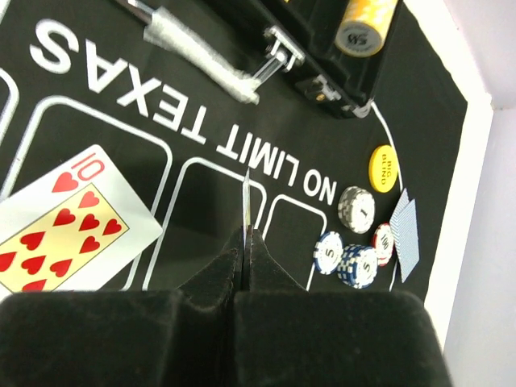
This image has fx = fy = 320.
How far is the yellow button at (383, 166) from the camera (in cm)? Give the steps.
True size ≈ 5.0 cm
Edges: (383, 145), (383, 192)
Size in the image = 192 - 145 = 47 px
Distance from the camera = focal length * true size / size in the image = 320 * 5.0 / 47 = 34.0 cm
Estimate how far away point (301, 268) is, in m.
0.274
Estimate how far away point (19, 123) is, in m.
0.143
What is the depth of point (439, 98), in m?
0.423
